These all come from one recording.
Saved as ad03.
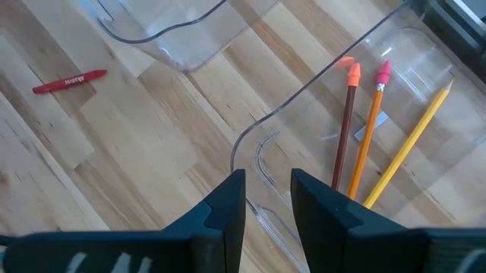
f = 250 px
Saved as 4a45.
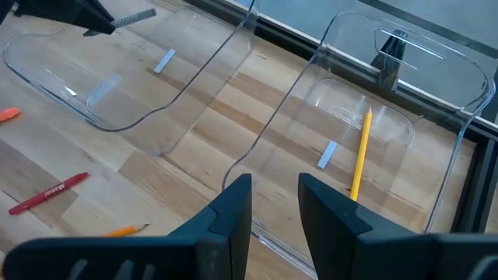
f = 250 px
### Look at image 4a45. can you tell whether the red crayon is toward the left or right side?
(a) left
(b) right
a

